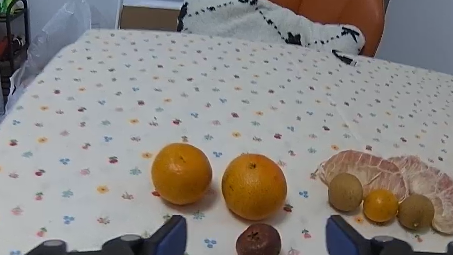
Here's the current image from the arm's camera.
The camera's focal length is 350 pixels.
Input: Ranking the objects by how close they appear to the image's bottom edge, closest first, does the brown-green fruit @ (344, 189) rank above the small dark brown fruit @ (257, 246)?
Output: no
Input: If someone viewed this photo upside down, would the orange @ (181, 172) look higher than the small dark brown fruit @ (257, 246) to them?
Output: no
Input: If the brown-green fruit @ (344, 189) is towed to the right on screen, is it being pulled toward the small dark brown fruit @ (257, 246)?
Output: no
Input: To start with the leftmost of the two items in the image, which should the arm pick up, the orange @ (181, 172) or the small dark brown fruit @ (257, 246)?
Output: the orange
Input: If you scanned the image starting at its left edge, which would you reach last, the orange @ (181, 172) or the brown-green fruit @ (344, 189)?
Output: the brown-green fruit
